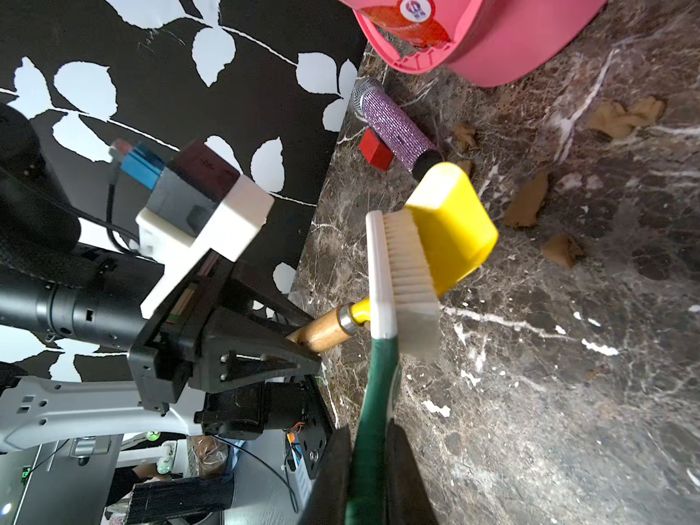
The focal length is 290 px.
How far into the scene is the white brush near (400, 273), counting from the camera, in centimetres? 12.9 cm
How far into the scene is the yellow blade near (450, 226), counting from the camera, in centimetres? 15.4 cm
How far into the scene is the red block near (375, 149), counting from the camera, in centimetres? 39.5 cm
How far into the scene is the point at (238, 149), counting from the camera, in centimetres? 61.2 cm
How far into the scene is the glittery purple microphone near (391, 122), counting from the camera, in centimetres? 34.8 cm
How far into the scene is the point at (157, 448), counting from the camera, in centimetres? 102.9 cm
